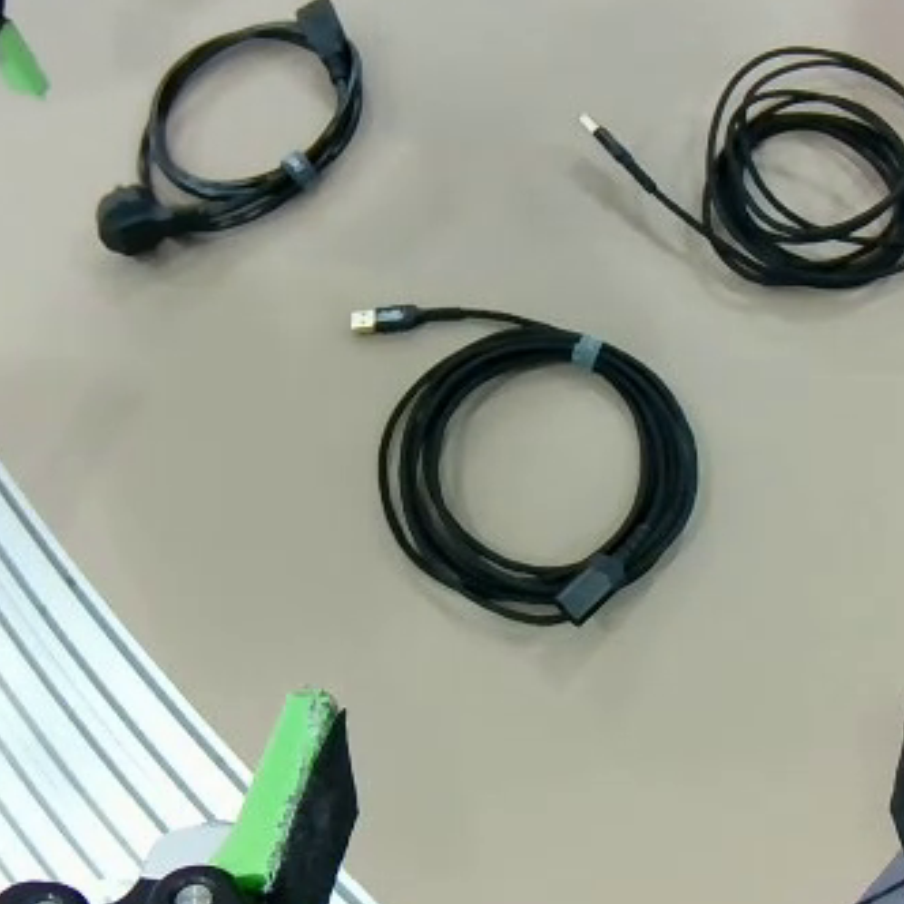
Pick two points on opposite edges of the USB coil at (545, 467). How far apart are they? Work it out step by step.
Physical size ≈ 15.5 cm
Endpoints: (378, 459), (696, 475)
Size in pixels = √((696 − 378)² + (475 − 459)²) = 318 px
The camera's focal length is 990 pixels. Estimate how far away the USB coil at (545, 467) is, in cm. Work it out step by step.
Depth = focal length × physical size / size in pixels = 990 × 15.5 / 318 = 48.3 cm
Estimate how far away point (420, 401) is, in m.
0.475
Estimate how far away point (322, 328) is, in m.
0.503
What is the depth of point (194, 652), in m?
0.452
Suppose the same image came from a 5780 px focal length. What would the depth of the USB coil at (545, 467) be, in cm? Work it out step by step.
Depth = focal length × physical size / size in pixels = 5780 × 15.5 / 318 = 281.7 cm
